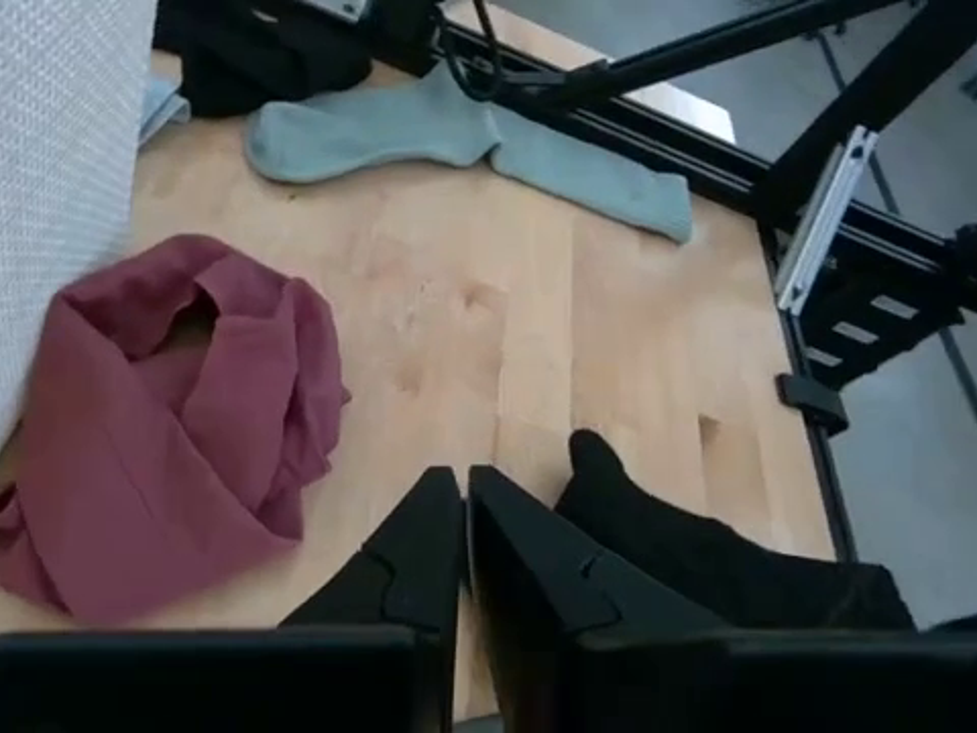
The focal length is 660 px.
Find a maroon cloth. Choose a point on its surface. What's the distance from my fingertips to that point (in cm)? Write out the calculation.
Where the fingertips would meet: pixel (457, 488), depth ≈ 11.0 cm
Maroon cloth: pixel (180, 434), depth ≈ 27.1 cm
Forward = object depth - fingertip depth = 27.1 - 11.0 = 16.1 cm
Right of the fingertips ≈ -9.9 cm
Down from the fingertips ≈ 0.6 cm
Distance = sqrt(forward^2 + right^2 + down^2) = sqrt(16.1^2 + (-9.9)^2 + 0.6^2) = 18.9 cm
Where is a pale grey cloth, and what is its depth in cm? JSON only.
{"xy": [324, 135], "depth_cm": 44.7}
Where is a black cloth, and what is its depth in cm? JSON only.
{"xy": [271, 58], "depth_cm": 46.1}
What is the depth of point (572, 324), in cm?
44.1
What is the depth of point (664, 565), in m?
0.331
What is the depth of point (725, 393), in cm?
45.3
